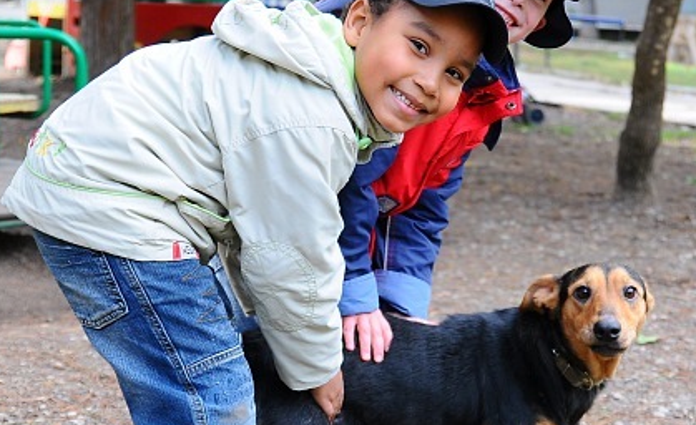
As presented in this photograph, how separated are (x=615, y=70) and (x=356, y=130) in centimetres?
2108

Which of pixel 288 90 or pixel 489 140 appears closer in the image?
pixel 288 90

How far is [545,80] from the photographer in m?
20.6

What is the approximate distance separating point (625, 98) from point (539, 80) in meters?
2.69

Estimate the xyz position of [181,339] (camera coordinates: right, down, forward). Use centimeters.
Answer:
(-33, 25, 279)

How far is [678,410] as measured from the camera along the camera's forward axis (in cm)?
552

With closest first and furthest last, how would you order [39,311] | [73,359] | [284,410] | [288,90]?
1. [288,90]
2. [284,410]
3. [73,359]
4. [39,311]

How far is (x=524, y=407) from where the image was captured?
11.6 ft

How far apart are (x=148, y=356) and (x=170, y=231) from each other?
0.26m

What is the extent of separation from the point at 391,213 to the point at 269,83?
1134 millimetres

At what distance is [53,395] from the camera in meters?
5.28

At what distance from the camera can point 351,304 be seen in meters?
3.35

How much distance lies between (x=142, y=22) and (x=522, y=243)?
225 inches

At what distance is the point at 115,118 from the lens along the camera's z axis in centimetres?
273

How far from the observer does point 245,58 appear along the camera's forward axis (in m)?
2.74

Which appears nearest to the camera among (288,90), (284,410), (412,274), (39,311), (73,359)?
(288,90)

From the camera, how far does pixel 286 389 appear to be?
128 inches

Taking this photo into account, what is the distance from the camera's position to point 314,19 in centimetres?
277

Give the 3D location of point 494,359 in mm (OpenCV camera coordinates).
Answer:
(377, 379, 3603)

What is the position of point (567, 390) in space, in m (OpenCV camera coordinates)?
(0.56, 0.45, 3.55)

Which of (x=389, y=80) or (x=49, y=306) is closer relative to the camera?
(x=389, y=80)

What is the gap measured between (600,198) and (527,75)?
1129cm

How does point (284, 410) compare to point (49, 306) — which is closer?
point (284, 410)
